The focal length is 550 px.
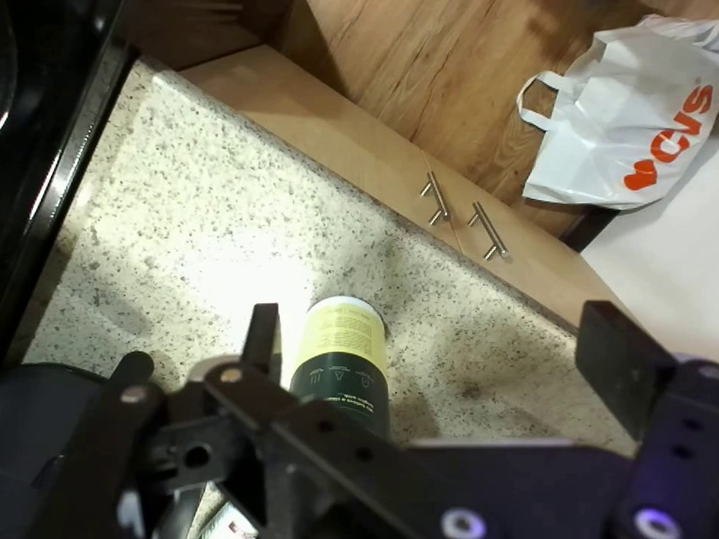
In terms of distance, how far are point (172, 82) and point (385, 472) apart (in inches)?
18.31

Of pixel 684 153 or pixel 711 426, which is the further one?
pixel 684 153

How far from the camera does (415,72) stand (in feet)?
4.340

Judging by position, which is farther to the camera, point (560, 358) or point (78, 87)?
point (560, 358)

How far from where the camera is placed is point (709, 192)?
114.2 cm

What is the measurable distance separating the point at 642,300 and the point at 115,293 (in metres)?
1.030

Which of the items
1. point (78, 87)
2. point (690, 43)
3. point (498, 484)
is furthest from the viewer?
point (690, 43)

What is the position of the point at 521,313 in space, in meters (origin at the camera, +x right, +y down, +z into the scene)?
(0.162, 0.044, 0.561)

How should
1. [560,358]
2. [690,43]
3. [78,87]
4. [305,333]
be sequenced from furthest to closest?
[690,43]
[560,358]
[305,333]
[78,87]

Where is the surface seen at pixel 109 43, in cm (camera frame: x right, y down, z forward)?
(-19.8, -17.9, 42.5)

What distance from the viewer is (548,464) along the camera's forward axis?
0.094 m

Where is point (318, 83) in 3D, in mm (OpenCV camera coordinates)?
(-99, -448, 1319)

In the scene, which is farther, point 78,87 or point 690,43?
point 690,43

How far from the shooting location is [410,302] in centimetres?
55.5

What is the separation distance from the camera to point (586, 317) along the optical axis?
0.530 ft

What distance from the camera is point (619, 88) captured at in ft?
3.761

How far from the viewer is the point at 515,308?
55.9 cm

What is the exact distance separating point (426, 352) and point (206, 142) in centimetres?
30.4

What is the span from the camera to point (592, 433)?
0.623 meters

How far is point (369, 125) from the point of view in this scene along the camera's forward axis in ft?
3.916

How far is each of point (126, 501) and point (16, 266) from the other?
0.497 metres

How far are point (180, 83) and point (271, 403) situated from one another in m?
0.439

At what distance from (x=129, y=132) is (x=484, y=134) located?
106.1cm
